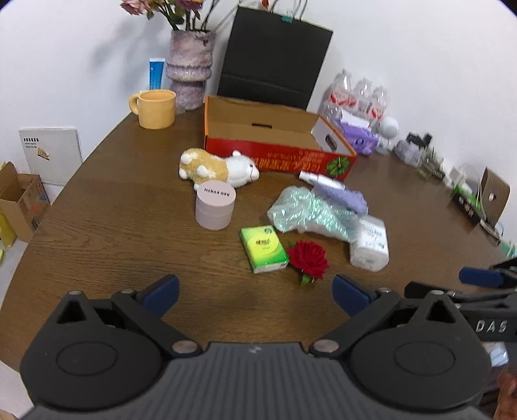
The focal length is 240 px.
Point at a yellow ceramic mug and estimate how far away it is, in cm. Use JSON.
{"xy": [155, 107], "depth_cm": 48.2}
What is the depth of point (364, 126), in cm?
66.8
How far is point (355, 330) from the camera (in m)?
0.066
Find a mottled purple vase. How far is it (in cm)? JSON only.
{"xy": [189, 61], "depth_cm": 51.6}
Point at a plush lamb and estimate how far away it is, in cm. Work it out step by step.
Location: (237, 169)
Opposite edges: (179, 169), (257, 169)
Size in the image = 257 − 179 = 78 px
Actual size ≈ 13.6 cm
Distance from the camera = focal length × actual size ÷ size in the image = 240 × 13.6 ÷ 78 = 41.8 cm
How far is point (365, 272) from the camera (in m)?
0.357
